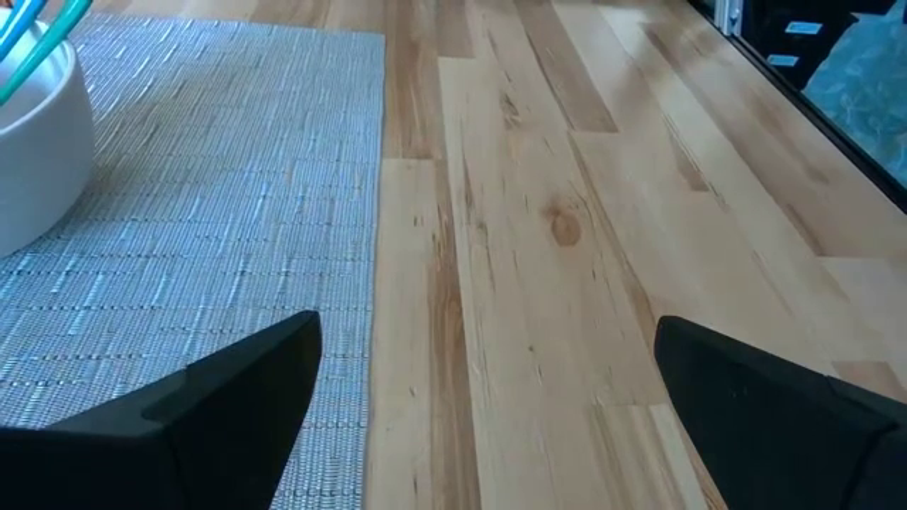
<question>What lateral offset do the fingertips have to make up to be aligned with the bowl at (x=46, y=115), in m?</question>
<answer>0.172 m left, more or less.</answer>
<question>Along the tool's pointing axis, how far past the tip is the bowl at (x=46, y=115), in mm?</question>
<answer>Still 90 mm.</answer>
